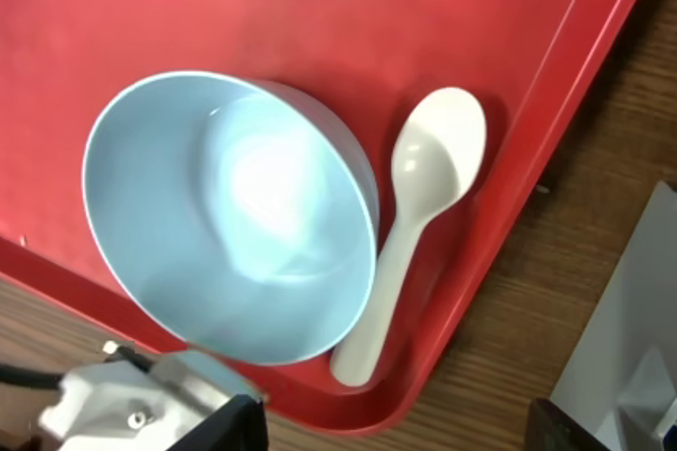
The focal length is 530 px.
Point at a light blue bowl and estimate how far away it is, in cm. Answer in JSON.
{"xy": [234, 203], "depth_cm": 23.8}
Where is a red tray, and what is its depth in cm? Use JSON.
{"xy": [25, 25], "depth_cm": 23.1}
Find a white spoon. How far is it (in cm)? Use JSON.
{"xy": [439, 146], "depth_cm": 19.6}
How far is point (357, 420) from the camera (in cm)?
26.6
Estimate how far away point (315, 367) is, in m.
0.274
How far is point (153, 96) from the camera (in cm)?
18.2
